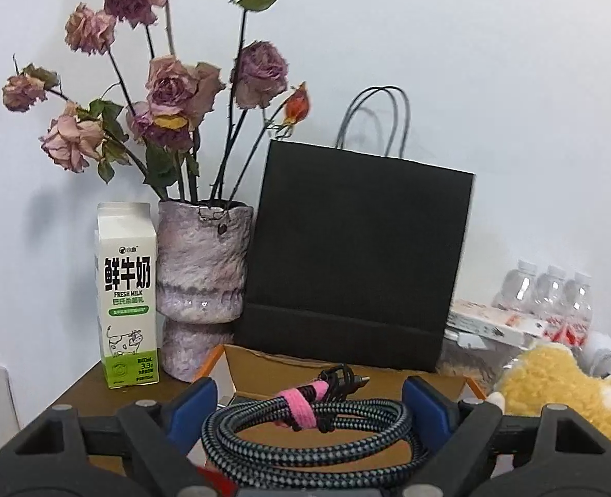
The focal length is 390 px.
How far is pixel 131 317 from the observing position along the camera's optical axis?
43.4 cm

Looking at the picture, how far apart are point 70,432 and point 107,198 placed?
58.1 centimetres

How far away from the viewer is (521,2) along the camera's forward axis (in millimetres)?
485

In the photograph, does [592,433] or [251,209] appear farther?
[251,209]

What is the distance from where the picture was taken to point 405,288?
451 mm

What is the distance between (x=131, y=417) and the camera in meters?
0.084

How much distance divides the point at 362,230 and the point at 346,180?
2.44 inches

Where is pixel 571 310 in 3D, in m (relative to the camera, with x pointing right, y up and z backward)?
(0.443, -0.092, -0.525)

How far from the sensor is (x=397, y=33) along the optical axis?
514 millimetres

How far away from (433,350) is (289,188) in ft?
0.877

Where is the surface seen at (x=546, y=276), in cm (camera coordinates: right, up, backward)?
(39.4, -3.6, -54.2)

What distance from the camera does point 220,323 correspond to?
1.583 ft

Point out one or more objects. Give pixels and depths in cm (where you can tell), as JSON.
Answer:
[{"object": "black paper bag", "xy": [354, 265], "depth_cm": 45.6}, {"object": "milk carton", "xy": [127, 296], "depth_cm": 42.8}, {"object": "coiled black-and-grey braided cable", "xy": [313, 453]}, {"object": "open orange-rimmed cardboard box", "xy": [261, 363], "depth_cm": 46.0}, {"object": "plush", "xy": [571, 399]}]

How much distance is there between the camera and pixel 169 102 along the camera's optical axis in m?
0.341

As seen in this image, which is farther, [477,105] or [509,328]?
[477,105]

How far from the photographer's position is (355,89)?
1.746 ft

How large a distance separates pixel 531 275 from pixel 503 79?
31.2 centimetres

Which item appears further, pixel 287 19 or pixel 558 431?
pixel 287 19
